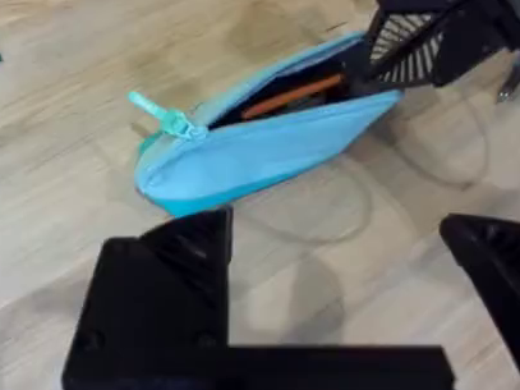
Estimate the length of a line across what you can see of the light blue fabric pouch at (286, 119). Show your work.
True span ≈ 21.2 cm
Endpoints: (140, 159), (395, 90)
Span in pixels = sqrt((395 - 140)^2 + (159 - 90)^2) = 264 px
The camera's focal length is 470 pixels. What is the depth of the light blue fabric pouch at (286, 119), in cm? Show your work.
Depth = focal length * true span / span in pixels = 470 * 21.2 / 264 = 37.7 cm
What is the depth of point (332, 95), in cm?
42.8
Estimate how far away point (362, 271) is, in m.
0.42
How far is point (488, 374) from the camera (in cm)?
42.0
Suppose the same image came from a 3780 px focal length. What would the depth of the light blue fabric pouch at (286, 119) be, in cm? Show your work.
Depth = focal length * true span / span in pixels = 3780 * 21.2 / 264 = 303.5 cm
